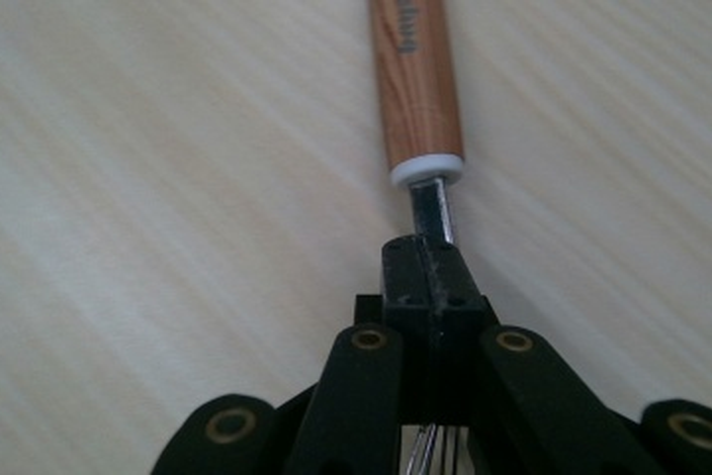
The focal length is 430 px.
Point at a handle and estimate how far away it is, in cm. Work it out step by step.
Pixel: (416, 78)
Edge pixels: (381, 95), (453, 85)
Size in pixels = sqrt((453 - 381)**2 + (95 - 85)**2) = 73 px
Actual size ~ 2.2 cm
Distance = focal length * actual size / size in pixels = 430 * 2.2 / 73 = 13.0 cm
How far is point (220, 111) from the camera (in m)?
0.138
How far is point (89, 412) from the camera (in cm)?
11.9
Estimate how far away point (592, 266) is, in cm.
13.2
